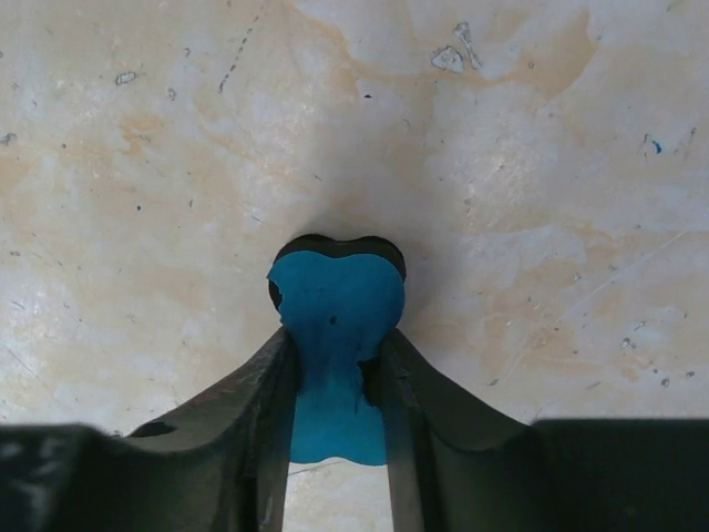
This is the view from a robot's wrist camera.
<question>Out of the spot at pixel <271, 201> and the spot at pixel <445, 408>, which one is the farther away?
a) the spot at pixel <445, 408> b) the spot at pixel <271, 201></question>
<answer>b) the spot at pixel <271, 201></answer>
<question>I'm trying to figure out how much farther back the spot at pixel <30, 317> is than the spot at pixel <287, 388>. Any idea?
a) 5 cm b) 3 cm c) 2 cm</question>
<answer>b) 3 cm</answer>
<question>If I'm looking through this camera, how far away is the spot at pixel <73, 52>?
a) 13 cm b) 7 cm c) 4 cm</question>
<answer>a) 13 cm</answer>
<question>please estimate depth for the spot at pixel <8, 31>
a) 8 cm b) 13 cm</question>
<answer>b) 13 cm</answer>
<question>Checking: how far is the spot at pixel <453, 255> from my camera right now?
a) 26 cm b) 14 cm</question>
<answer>b) 14 cm</answer>
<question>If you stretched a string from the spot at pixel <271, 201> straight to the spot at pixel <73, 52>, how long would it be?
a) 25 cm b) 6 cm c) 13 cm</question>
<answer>b) 6 cm</answer>
